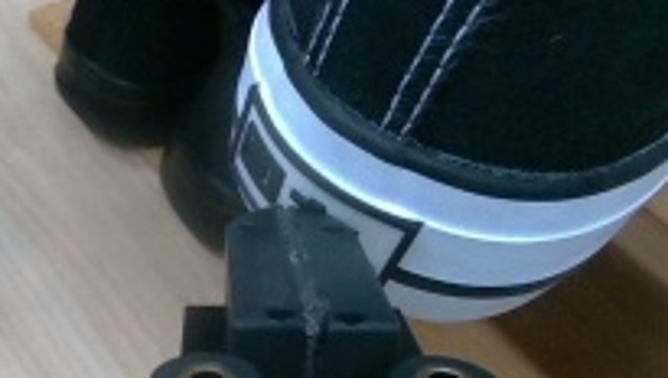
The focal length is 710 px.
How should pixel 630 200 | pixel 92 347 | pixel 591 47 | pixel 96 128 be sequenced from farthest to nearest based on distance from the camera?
pixel 96 128 → pixel 92 347 → pixel 630 200 → pixel 591 47

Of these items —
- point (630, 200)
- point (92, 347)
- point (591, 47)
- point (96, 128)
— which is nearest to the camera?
point (591, 47)

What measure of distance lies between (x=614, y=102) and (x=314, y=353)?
0.078m

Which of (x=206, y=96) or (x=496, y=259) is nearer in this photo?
(x=496, y=259)

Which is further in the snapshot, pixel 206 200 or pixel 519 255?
pixel 206 200

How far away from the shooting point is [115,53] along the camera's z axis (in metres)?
0.329

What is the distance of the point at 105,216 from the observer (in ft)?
1.140

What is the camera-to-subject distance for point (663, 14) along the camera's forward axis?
123 mm

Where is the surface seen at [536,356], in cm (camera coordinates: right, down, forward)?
(9.3, 8.0, 34.9)

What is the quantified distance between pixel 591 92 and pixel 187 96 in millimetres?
250

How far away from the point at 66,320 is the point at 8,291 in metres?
0.032

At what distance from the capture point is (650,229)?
1.359 ft

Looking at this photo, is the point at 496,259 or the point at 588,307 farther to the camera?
the point at 588,307

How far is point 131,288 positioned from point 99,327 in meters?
0.025

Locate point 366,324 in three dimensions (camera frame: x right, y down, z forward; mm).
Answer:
(3, 16, 82)

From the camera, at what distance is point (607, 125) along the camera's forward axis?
135 mm

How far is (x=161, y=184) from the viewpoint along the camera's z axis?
0.367 meters

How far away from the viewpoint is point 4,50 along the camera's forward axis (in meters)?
0.402

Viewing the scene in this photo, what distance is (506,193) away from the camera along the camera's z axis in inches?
5.43

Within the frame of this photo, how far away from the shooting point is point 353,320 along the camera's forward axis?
0.277 ft

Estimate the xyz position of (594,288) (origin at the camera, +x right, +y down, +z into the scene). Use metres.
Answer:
(0.129, 0.051, 0.382)

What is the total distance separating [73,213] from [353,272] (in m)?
0.283

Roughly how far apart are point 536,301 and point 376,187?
253 mm
